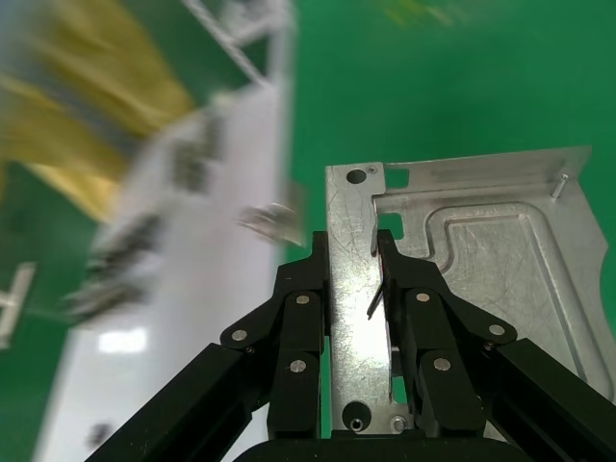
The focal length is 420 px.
What's the distance from my viewpoint to the spot at pixel (172, 174)?
[A] 1.523 m
[B] 0.740 m
Answer: B
Farther one, the spot at pixel (532, 67) or the spot at pixel (51, 148)?
[A] the spot at pixel (532, 67)
[B] the spot at pixel (51, 148)
Answer: B
In this picture, how far from the camera is the spot at pixel (236, 122)?
[A] 0.441 m
[B] 1.254 m
[C] 0.743 m
[D] 2.116 m
Answer: C
